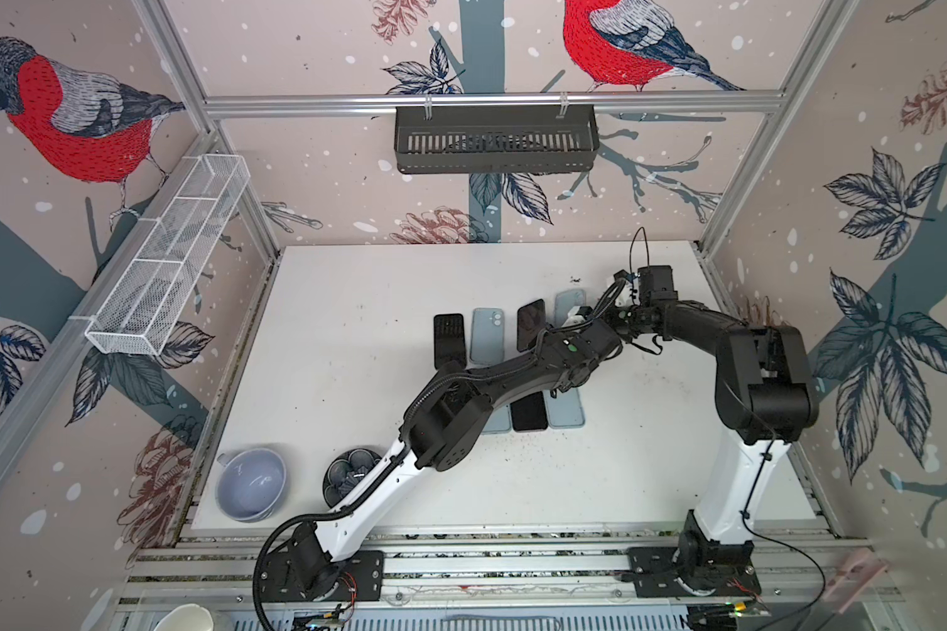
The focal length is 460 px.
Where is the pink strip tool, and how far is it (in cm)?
(862, 568), 75.1 cm
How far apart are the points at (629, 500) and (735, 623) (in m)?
0.217
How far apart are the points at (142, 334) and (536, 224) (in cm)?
91.7
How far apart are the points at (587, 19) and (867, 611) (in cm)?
110.7
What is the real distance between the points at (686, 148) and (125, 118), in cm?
114.4
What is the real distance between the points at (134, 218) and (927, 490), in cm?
132.4
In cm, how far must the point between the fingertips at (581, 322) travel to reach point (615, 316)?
11.0
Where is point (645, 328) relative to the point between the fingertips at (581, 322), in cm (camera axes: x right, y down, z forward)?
6.6, -0.5, -19.8
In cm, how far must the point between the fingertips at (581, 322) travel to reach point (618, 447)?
27.2
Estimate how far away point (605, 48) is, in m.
0.913
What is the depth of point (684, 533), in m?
0.680
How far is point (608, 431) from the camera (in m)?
0.910
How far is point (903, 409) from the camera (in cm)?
70.1
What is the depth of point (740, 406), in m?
0.541
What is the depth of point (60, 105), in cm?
65.7
